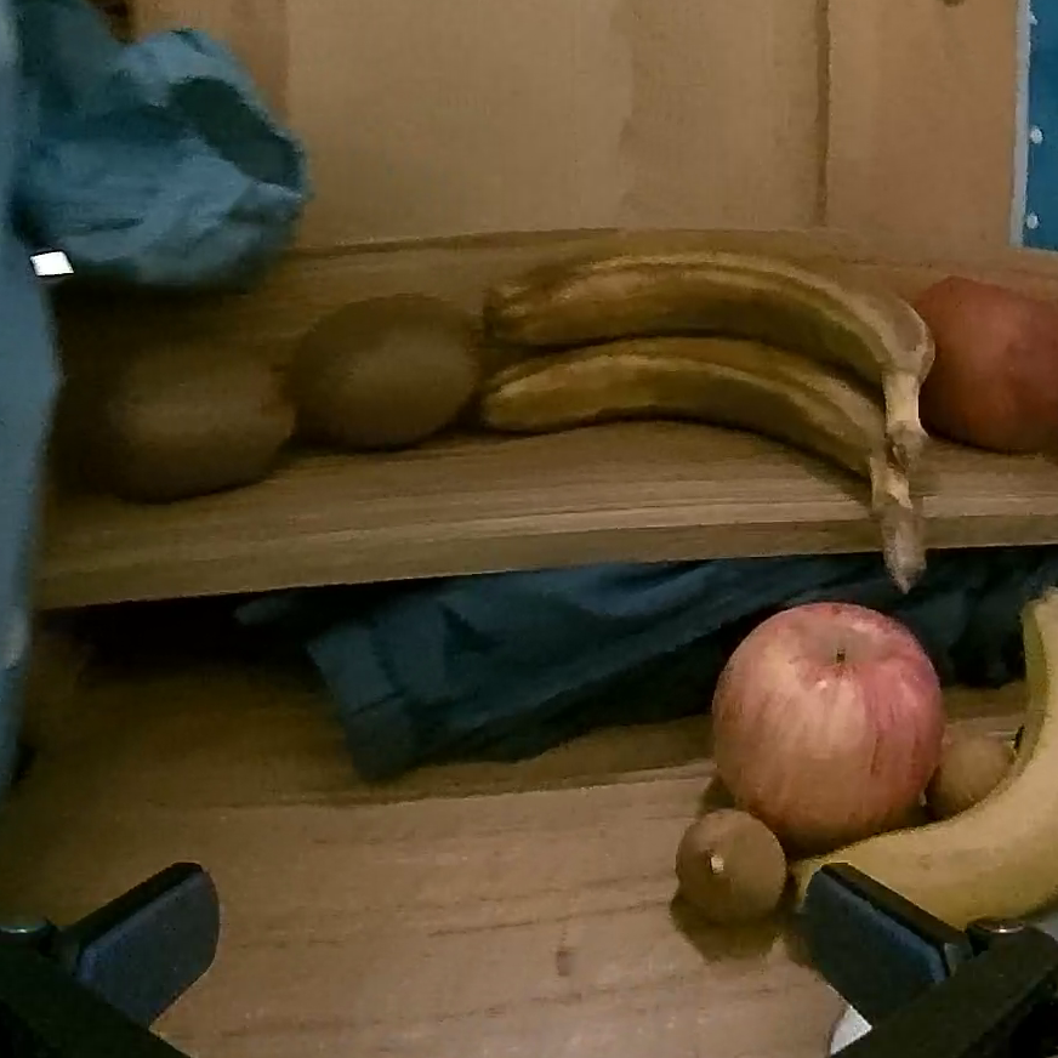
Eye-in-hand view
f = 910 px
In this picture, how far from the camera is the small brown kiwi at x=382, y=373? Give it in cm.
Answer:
27.3
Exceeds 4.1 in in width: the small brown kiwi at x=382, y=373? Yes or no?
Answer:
no
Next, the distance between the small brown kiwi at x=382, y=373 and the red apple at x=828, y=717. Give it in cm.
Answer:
16.8
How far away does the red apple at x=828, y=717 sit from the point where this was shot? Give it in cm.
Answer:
20.2
